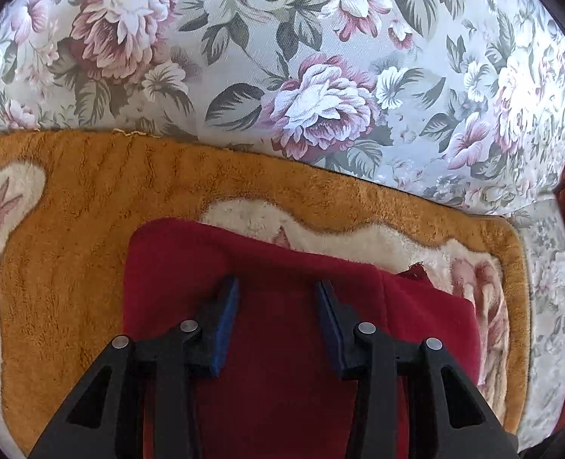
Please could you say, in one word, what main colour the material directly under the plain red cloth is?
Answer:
Brown
Tell me how far into the scene pixel <123, 292> sits, measured from the camera. Use m. Answer in JSON.
Answer:
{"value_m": 0.093}
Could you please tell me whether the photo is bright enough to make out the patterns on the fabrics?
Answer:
Yes, the lighting is bright enough to see the patterns clearly.
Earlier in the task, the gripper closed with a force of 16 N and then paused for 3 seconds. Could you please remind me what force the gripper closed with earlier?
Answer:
16 N
How far away from the viewer does the spot @ <316, 76> sit? Use m. Answer in JSON.
Answer:
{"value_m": 0.128}
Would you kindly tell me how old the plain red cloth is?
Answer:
I'm sorry, but the age of the red cloth can't be told from a photo.
Give me the direct distance from pixel <272, 192> to the spot @ <316, 76>. Use m. Answer in JSON.
Answer:
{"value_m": 0.087}
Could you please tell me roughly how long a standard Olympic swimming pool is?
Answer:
A standard Olympic swimming pool is 50 metres long.
